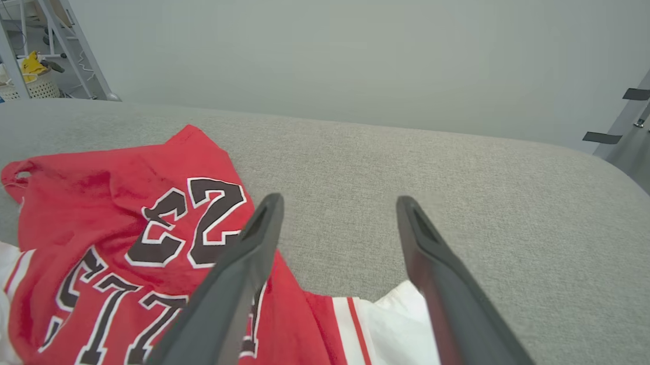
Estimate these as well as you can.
<question>Find the distance between the surface at (x=340, y=328) and the surface at (x=356, y=346). In cm, please.</question>
<answer>1.4</answer>
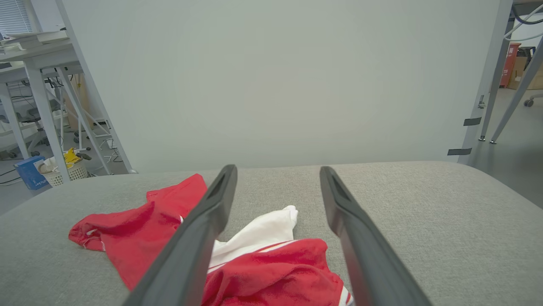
<question>Find the distance between the surface at (x=436, y=239) and the surface at (x=317, y=133). In cm, please.</question>
<answer>43.8</answer>
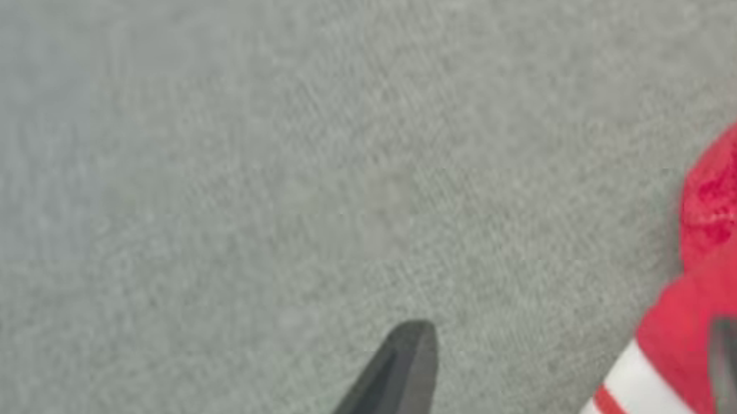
<question>Find the distance between the surface at (x=184, y=20) and the surface at (x=710, y=73). In cm, please.</question>
<answer>14.7</answer>
